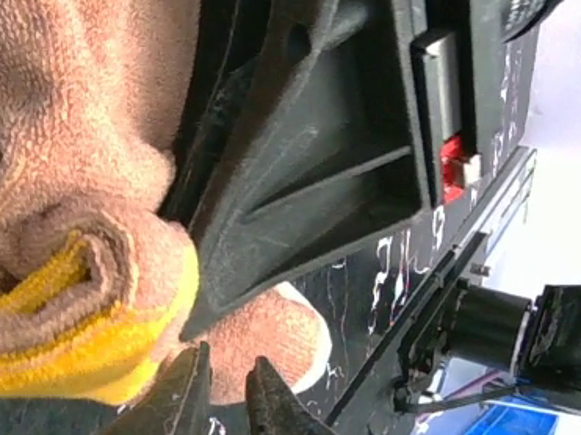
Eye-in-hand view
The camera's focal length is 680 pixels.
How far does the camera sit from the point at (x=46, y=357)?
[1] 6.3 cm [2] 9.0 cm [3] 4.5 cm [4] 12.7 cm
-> [4]
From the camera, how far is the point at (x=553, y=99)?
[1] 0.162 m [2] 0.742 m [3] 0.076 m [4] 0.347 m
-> [2]
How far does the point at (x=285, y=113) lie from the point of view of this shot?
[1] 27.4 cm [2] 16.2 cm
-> [2]
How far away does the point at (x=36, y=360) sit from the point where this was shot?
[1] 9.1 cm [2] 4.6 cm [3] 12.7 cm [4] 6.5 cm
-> [3]
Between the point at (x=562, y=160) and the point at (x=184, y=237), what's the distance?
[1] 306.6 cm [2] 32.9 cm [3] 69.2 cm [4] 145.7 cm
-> [3]
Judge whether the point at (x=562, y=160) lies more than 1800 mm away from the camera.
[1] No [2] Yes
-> [1]
